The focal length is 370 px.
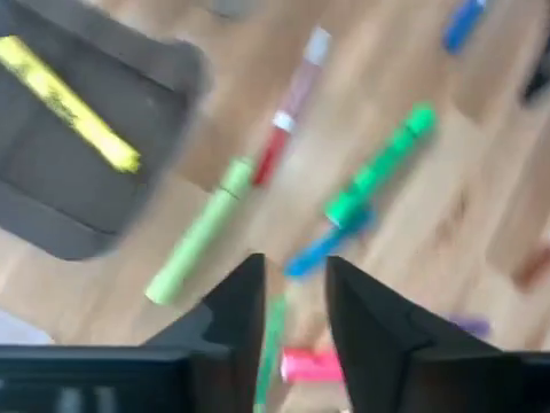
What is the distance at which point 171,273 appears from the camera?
10.23 inches

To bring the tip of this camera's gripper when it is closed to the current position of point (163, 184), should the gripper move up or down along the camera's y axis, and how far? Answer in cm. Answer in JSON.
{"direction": "up", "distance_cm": 3.7}

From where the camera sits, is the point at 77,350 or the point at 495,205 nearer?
the point at 77,350

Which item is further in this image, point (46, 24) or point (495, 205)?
point (495, 205)

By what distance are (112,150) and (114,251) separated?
2.93 inches

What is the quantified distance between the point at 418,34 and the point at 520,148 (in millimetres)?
133

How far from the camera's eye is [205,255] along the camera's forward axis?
0.279 metres

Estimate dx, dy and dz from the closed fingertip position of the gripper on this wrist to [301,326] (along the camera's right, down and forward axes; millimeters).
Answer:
(12, 73, 178)

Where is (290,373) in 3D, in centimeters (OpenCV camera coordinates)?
(1.1, 12.3, 27.1)

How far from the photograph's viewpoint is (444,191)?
0.312 metres

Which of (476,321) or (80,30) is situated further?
(476,321)

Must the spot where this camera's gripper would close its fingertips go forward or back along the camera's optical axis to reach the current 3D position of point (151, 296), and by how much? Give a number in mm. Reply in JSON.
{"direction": "forward", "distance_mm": 149}

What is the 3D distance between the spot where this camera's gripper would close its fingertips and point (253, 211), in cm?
17.9

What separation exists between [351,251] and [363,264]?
1.5 centimetres

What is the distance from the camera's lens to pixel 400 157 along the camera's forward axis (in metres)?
0.305

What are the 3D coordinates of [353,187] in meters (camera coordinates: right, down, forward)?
(0.062, -0.015, 0.294)

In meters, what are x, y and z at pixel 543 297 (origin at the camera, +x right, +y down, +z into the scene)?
(0.232, 0.079, 0.320)

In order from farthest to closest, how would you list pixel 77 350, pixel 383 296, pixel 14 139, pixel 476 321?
1. pixel 476 321
2. pixel 14 139
3. pixel 383 296
4. pixel 77 350

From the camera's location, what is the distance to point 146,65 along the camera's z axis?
279 mm

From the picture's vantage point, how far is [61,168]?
0.265 meters

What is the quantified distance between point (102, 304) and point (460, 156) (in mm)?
308

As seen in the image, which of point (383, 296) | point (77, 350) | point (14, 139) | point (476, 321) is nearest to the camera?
point (77, 350)

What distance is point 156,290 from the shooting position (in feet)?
0.845

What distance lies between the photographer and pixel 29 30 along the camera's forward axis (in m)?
0.265

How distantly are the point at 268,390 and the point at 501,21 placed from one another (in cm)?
36.9

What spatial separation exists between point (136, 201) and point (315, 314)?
16.1 cm

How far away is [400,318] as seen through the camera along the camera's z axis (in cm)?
6.9
